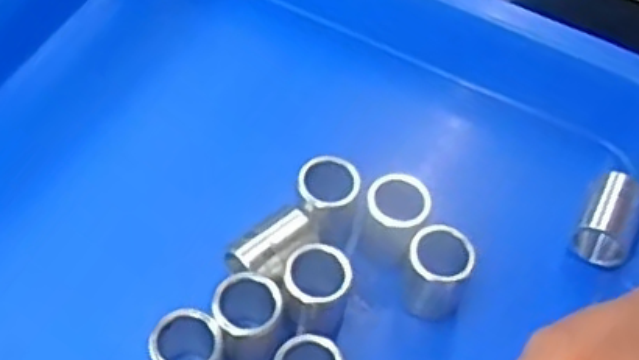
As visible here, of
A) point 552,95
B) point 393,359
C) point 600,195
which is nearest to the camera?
point 393,359

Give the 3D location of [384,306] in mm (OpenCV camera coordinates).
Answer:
(24, 47, 323)

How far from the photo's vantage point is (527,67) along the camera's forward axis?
37.9cm

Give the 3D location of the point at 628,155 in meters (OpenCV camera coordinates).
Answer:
(0.130, -0.011, 0.368)

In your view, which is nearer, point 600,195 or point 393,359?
point 393,359

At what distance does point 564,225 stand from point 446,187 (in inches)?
1.97

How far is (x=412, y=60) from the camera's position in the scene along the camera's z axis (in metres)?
0.396

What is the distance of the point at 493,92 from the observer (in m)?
0.388

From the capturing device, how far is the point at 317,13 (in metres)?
0.405

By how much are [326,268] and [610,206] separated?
0.120 metres

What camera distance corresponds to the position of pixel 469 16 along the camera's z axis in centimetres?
37.8

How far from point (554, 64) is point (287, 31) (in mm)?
122

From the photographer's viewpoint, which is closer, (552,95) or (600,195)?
(600,195)

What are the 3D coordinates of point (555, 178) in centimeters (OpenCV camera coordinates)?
(9.9, -0.1, 36.8)

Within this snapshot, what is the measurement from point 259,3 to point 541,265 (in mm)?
178

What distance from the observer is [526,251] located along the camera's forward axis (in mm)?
350

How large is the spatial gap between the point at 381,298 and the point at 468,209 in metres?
0.058

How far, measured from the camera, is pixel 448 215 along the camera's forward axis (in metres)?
0.352

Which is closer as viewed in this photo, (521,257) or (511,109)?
(521,257)

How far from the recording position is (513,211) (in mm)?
359

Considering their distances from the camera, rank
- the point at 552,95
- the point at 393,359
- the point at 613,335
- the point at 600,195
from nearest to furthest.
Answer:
the point at 613,335, the point at 393,359, the point at 600,195, the point at 552,95

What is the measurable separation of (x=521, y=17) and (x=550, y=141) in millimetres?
55

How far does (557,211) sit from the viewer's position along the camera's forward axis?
35.9 centimetres
